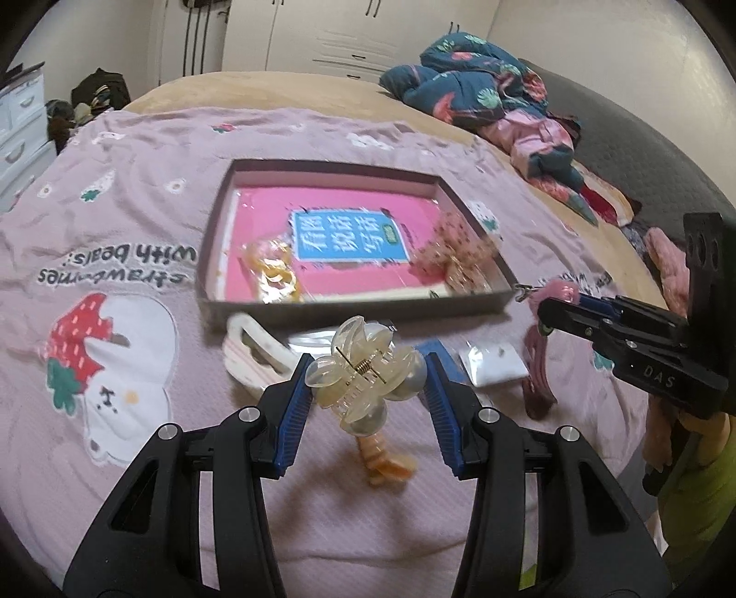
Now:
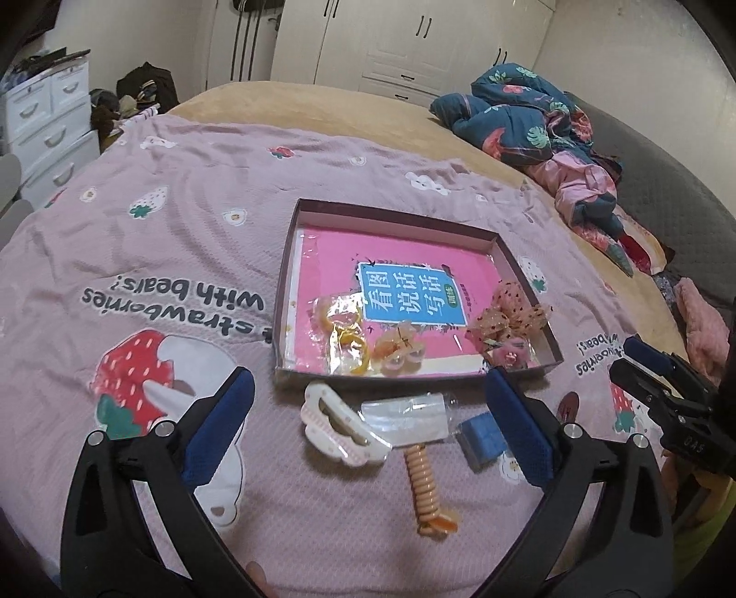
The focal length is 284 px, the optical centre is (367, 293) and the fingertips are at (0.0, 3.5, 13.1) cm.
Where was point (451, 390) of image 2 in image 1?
[389, 320]
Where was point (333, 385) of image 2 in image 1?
[257, 316]
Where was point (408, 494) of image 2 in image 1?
[349, 436]
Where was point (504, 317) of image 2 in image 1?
[449, 247]
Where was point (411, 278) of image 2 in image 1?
[346, 220]
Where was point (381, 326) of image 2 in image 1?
[314, 264]
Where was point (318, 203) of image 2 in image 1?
[251, 161]
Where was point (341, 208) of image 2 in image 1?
[275, 164]
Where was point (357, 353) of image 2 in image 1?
[287, 288]
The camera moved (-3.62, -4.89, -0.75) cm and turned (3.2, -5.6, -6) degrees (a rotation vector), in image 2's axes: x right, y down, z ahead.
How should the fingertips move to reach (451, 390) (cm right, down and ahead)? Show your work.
Match in image 1: (389, 320)
Lens distortion: too large to triangulate
Depth by eye ~ 22.8 cm
Right of the camera ~ 7.2 cm
Down from the camera ~ 8.4 cm
From the fingertips = (right, down, depth) - fingertips = (7.2, 8.4, 22.8) - (0.0, 3.5, 13.1) = (7.2, 4.9, 9.7) cm
Is that point where the fingertips would close? no
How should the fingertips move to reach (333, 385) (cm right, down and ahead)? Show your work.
Match in image 1: (257, 316)
Lens distortion: small
Without the rotation = (257, 316) rotated by (-3.2, 5.6, 6) degrees = (285, 321)
Disparity in y = 321 - 385 = -64 px
Pixels from centre = 321 - 293 = 28 px
Depth = (focal length * move down - pixels from centre * move ahead) / disparity = (284 * (-4.89) - 28 * (-0.75)) / (-64) = (-1388.76 - (-21)) / (-64) = -1367.76 / (-64) = 21.4 cm
Right of the camera ~ -2.7 cm
Down from the camera ~ 7.2 cm
From the fingertips = (right, down, depth) - fingertips = (-2.7, 7.2, 21.4) - (0.0, 3.5, 13.1) = (-2.7, 3.7, 8.3) cm
Is that point where the fingertips would close? no
